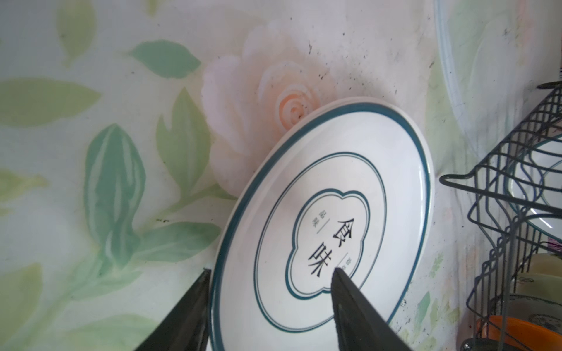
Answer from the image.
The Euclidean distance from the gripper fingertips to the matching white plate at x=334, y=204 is 69 mm.
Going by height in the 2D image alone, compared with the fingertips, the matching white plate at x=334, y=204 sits higher.
